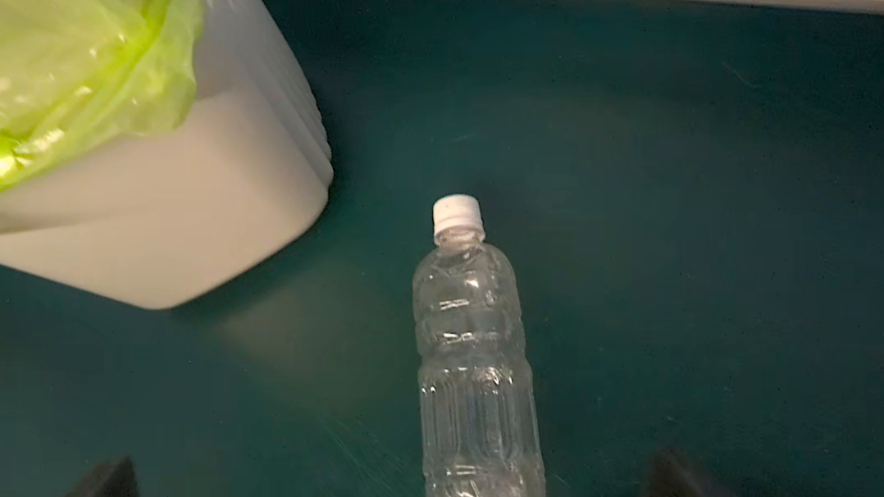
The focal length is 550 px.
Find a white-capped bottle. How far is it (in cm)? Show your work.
Location: (475, 379)
Edge pixels: (422, 360), (524, 349)
Apparent span = √((524 − 422)² + (360 − 349)²) = 103 px
Physical span ≈ 5.5 cm
Distance from the camera = focal length × physical span ÷ apparent span = 550 × 5.5 ÷ 103 = 29.4 cm
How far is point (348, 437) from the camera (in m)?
0.35
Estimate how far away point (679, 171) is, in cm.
34.8
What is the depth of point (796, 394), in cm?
27.9
